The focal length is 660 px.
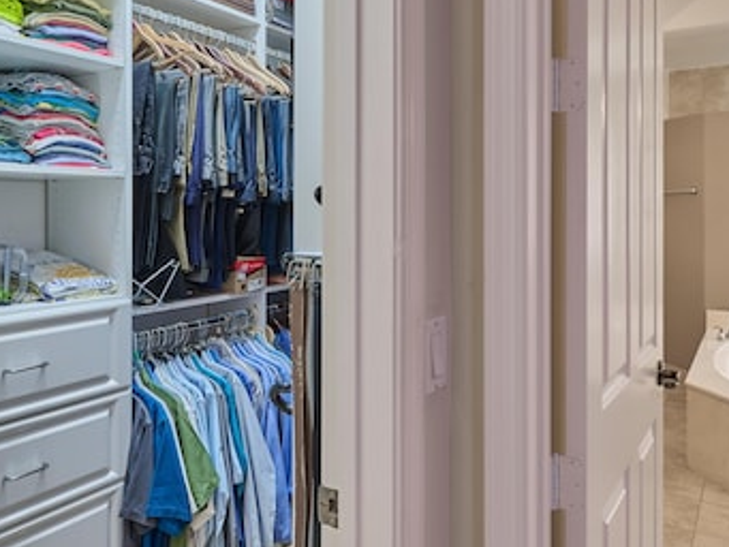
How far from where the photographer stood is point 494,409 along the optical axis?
0.97m

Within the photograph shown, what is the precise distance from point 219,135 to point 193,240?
337 mm

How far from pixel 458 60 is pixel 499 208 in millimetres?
238

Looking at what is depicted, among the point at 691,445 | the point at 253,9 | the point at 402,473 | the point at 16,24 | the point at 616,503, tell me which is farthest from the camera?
the point at 691,445

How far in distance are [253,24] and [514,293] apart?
1795mm

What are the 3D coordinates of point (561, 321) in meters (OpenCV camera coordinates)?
(0.31, 0.07, 1.06)

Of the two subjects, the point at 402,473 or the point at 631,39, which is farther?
the point at 631,39

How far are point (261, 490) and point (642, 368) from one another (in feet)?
4.05

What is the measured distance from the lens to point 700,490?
3193 millimetres

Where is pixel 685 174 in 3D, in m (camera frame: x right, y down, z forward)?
(2.31, -0.73, 4.71)

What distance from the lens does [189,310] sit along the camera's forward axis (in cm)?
237

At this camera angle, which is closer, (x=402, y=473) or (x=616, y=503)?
(x=402, y=473)

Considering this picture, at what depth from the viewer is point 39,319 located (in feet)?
5.32

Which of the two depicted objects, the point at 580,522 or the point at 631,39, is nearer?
the point at 580,522

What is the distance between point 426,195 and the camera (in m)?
0.94

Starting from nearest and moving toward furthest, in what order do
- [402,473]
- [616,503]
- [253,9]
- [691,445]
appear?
[402,473], [616,503], [253,9], [691,445]

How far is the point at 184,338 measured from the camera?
226 centimetres

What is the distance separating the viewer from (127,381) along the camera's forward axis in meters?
1.87

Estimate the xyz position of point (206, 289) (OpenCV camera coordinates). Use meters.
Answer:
(-0.52, 0.05, 2.20)

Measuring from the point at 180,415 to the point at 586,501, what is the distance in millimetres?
1244

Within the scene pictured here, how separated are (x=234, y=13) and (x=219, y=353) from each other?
1171 millimetres

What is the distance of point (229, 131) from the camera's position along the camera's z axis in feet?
6.81

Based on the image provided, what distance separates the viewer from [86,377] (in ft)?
5.76
